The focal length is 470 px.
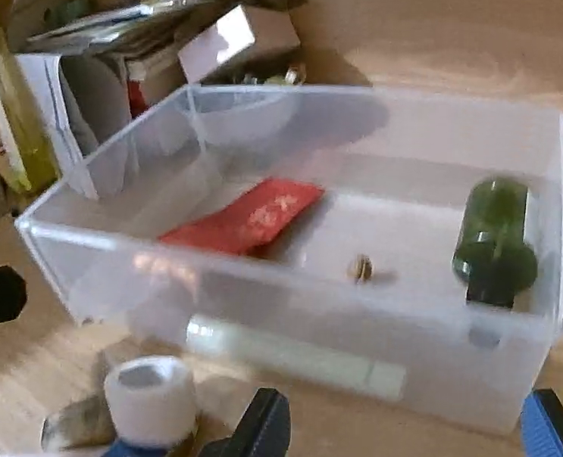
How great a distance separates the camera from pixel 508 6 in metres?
0.280

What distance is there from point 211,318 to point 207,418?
0.046 meters

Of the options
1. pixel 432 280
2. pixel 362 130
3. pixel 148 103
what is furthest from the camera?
pixel 148 103

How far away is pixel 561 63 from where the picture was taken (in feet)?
0.921

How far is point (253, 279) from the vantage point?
0.158 metres

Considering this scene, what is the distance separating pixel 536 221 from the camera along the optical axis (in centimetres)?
20.3

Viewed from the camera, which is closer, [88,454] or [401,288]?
[88,454]

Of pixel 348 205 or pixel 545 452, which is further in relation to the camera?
pixel 348 205

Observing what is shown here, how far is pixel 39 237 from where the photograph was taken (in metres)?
0.223

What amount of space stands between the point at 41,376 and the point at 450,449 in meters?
0.226

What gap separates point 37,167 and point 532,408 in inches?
17.21

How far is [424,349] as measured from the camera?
14.6cm

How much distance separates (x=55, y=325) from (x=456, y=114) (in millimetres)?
274

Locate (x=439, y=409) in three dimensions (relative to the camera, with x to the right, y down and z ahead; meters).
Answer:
(0.061, 0.072, 0.168)

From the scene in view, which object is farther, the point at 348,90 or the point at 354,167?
the point at 354,167

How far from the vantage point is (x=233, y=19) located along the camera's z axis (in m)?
0.327

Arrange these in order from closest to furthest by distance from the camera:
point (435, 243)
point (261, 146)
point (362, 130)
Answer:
point (435, 243), point (362, 130), point (261, 146)

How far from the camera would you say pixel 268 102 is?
0.301 metres

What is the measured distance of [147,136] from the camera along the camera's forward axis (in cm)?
29.9

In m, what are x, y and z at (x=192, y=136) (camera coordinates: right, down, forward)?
(-0.067, -0.068, 0.339)

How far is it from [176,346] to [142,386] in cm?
4.5

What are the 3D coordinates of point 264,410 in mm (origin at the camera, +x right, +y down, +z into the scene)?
(-5, 40, 98)

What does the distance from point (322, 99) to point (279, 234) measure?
8.6 centimetres
